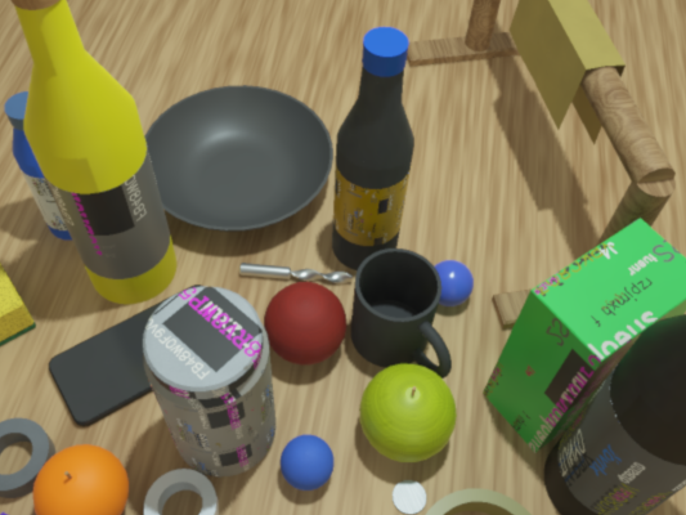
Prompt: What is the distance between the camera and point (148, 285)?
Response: 62.1 cm

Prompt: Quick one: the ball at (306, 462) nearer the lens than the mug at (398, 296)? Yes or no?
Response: yes

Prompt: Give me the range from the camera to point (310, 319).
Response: 56.0 cm

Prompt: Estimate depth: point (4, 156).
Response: 72.4 cm

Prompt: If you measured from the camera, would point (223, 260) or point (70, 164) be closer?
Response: point (70, 164)

